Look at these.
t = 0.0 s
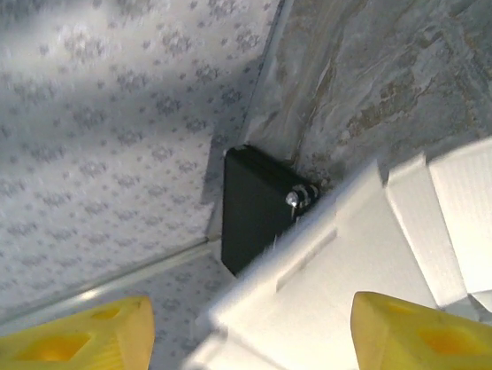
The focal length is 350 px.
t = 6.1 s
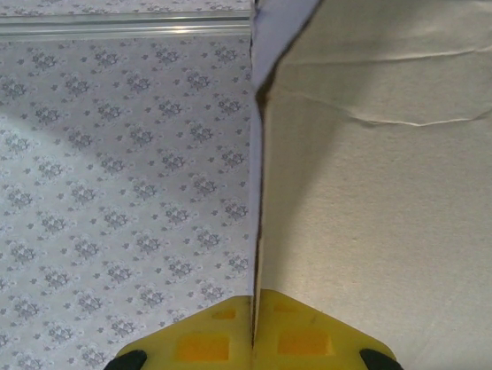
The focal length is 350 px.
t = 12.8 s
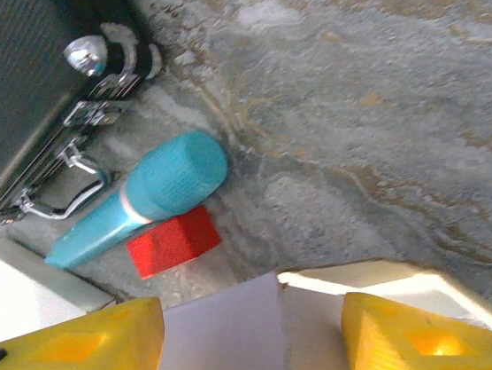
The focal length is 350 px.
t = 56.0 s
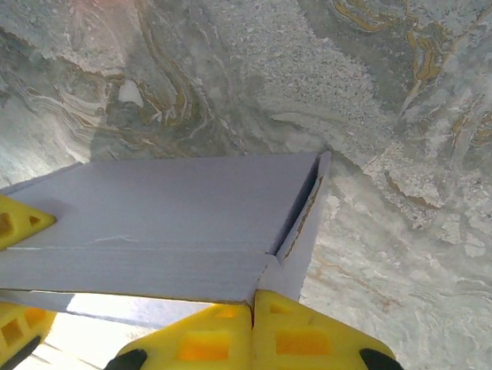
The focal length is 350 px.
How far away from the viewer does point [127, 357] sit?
6.2 centimeters

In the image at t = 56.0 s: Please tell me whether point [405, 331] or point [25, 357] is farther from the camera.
point [405, 331]

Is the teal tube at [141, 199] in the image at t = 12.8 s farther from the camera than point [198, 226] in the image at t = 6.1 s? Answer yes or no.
no

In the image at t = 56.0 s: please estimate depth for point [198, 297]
8.8 centimeters

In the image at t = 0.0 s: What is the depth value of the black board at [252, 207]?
64.0 centimeters

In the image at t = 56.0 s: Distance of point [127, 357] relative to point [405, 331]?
24.4 centimeters

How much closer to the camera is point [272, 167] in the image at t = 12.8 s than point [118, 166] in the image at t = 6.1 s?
53.7 centimeters

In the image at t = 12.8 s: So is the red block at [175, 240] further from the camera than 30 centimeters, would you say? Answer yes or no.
no

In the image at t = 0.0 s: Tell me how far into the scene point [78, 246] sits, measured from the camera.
76.3 centimeters

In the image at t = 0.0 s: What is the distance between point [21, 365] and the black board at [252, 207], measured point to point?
57.9 centimeters

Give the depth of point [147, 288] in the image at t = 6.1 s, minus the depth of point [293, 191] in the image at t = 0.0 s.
19.7 centimeters

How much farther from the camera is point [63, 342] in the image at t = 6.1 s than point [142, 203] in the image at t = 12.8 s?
51.5 centimeters

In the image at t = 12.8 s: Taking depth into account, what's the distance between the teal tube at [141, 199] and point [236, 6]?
12.9 centimeters

